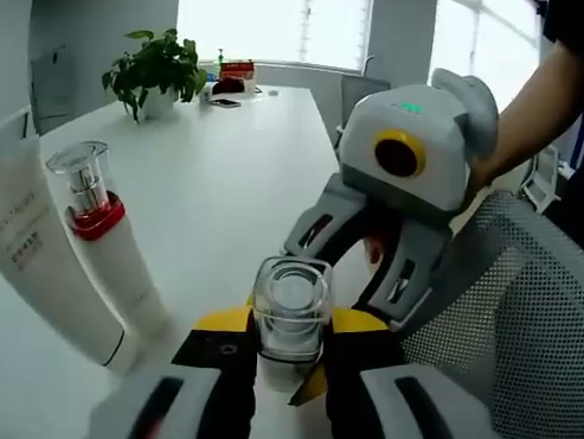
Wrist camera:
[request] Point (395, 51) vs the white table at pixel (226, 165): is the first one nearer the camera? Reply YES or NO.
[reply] NO
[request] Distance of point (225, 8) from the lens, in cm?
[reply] ~159.8 cm
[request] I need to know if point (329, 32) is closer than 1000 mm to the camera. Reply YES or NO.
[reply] NO
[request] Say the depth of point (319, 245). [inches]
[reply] ~5.9 in
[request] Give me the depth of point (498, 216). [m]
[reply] ~0.156 m
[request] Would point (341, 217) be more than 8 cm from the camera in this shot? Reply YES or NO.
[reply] YES
